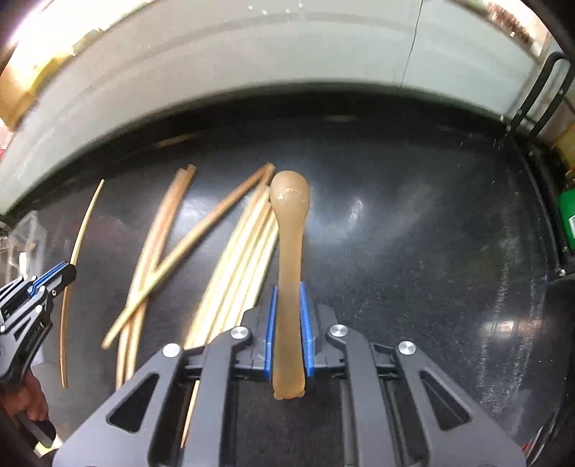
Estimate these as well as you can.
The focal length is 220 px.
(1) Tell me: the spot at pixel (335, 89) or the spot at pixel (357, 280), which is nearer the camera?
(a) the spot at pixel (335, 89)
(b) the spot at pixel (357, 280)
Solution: b
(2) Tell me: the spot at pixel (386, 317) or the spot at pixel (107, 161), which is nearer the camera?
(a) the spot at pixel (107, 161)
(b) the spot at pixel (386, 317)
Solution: b
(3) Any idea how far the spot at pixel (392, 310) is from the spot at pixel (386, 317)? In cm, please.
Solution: 0.7cm
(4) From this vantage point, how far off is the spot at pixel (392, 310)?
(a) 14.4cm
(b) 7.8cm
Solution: a
